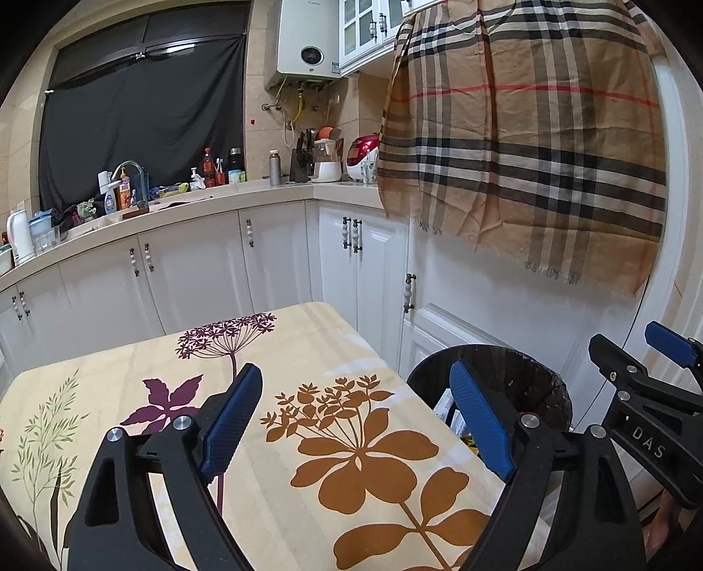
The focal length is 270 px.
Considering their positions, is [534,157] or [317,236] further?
[317,236]

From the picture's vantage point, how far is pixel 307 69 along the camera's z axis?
1.04 meters

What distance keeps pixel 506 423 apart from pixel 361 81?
64.18 inches

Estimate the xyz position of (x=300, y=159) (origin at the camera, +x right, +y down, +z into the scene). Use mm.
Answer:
(-301, -746, 1334)

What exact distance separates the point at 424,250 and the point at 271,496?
0.63 m

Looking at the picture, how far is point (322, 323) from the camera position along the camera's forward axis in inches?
15.96

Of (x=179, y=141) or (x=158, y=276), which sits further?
(x=179, y=141)

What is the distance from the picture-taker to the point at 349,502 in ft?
0.54

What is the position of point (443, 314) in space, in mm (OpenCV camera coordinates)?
(228, 52, 672)

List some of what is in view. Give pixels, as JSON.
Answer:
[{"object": "counter", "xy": [132, 395]}]

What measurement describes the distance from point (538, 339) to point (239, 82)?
1.90 m

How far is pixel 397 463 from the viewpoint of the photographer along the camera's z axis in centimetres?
19.7

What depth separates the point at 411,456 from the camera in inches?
8.00

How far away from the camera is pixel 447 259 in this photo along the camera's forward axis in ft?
2.01

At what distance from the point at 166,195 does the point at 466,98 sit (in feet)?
4.98

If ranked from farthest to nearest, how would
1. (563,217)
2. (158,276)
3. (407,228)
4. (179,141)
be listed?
(179,141) → (158,276) → (407,228) → (563,217)

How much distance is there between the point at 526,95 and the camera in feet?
0.90

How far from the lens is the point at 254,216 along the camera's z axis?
1.01m
